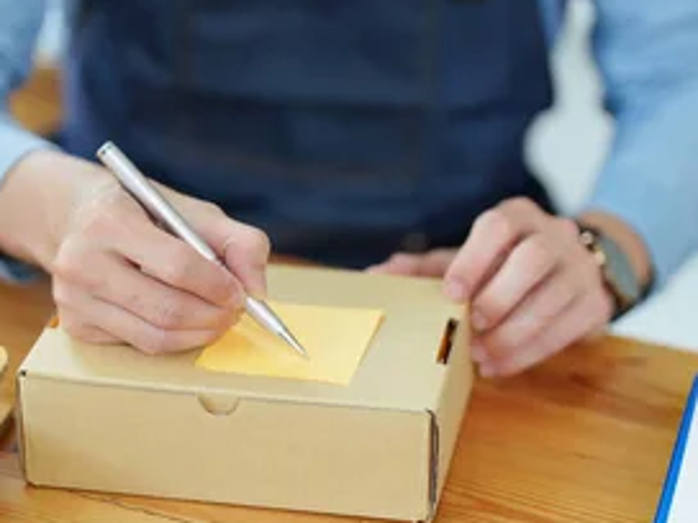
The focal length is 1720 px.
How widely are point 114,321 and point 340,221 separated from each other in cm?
51

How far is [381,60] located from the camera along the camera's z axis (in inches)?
51.5

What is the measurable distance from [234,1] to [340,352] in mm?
501

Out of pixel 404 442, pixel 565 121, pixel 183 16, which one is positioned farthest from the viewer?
pixel 565 121

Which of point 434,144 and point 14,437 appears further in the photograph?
point 434,144

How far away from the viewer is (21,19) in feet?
4.16

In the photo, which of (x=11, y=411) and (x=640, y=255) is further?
(x=640, y=255)

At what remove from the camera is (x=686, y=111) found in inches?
50.1

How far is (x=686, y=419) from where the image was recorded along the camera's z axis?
0.85m

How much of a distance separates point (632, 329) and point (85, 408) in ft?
4.95

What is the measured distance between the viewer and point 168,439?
846 millimetres

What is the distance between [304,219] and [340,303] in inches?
17.2

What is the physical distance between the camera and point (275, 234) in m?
1.35

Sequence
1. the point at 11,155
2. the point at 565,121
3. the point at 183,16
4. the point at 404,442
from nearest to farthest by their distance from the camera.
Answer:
the point at 404,442
the point at 11,155
the point at 183,16
the point at 565,121

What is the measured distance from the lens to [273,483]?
850mm

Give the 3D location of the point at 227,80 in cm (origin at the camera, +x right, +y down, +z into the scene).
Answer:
(-9, -14, 131)

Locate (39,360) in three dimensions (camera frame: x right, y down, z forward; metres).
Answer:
(-0.15, 0.05, 0.85)

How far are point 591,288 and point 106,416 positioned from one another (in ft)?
1.09

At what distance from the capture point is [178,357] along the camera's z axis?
0.86 metres

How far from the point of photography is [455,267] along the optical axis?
97 centimetres

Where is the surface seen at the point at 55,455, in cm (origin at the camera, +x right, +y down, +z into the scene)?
(-15, 10, 86)

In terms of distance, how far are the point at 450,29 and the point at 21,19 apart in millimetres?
319
